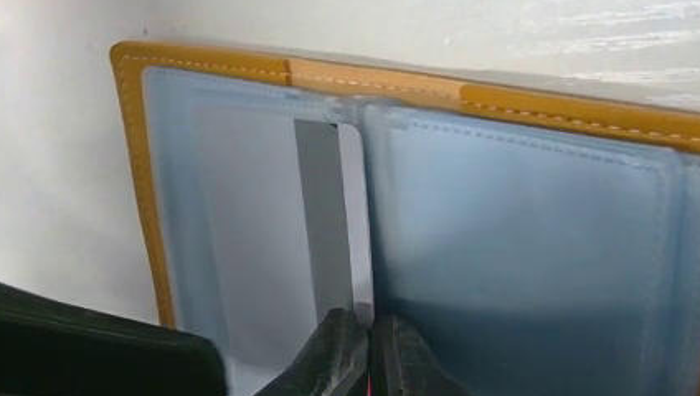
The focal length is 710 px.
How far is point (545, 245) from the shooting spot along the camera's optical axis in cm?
12.0

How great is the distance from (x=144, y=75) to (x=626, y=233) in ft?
0.42

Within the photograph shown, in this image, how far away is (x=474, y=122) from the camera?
0.409 feet

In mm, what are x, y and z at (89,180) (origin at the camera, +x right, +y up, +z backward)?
(-81, 5, -226)

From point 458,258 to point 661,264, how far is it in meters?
0.04

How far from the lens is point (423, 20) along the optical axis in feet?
0.43

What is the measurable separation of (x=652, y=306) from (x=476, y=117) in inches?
1.71

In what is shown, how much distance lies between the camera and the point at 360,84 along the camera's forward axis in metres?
0.14

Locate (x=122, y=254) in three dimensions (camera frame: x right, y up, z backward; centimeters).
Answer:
(-7.1, -1.8, -22.6)

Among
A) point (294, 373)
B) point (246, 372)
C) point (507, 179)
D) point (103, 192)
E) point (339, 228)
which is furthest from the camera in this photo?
point (103, 192)

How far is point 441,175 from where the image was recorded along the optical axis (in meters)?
0.13

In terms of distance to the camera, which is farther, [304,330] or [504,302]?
[304,330]

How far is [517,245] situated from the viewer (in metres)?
0.12

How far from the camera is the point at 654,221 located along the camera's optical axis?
108 millimetres

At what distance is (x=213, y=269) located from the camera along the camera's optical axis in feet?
0.61

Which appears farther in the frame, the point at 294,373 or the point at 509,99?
the point at 509,99

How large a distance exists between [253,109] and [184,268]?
56 millimetres

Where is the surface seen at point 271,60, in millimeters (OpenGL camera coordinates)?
(-17, 30, -157)

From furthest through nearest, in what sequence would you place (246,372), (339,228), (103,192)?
(103,192), (246,372), (339,228)

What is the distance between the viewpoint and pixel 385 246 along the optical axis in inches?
5.67

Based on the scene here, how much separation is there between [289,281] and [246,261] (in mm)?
15

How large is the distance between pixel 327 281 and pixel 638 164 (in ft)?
0.24
